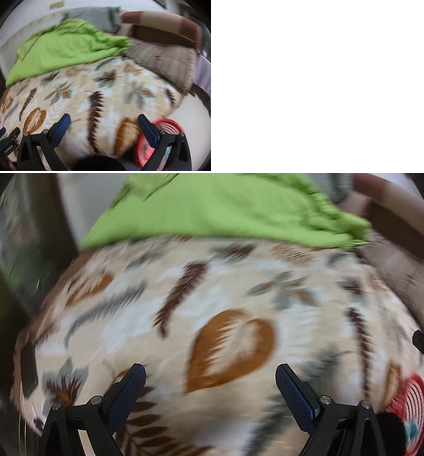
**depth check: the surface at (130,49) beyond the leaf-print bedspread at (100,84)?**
yes

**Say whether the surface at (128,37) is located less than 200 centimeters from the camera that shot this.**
yes

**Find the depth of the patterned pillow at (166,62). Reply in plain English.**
It's about 37.5 centimeters away.

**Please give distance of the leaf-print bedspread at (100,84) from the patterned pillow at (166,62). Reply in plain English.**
~43.8 centimeters

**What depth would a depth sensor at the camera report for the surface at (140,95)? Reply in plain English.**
The surface at (140,95) sits about 31.2 centimeters away.

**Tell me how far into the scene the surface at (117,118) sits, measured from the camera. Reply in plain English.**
About 24.5 centimeters from the camera.

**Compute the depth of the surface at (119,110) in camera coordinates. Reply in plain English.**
I'd say 26.4 centimeters.

